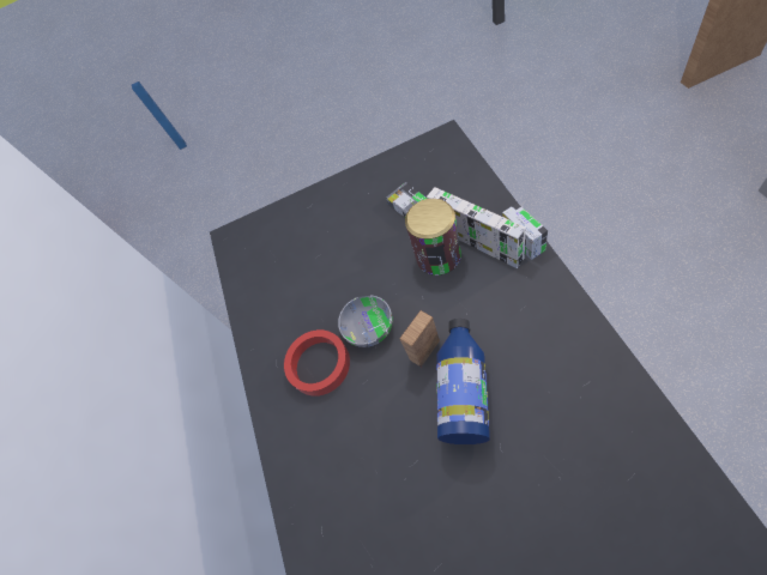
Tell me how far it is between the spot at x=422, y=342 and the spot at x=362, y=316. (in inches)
~5 inches
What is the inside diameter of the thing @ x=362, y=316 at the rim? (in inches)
~3 inches
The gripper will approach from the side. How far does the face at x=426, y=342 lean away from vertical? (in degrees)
~0°
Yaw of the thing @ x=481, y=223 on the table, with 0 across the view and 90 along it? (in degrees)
~39°
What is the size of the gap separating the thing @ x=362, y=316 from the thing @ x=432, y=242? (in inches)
~3 inches
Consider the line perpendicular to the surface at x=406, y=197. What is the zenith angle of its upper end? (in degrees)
~0°
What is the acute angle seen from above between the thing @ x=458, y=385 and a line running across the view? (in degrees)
~87°
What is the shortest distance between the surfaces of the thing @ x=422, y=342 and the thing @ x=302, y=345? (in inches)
~4 inches
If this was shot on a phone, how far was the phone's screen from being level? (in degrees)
~33°
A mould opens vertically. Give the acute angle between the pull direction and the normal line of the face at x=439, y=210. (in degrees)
~0°
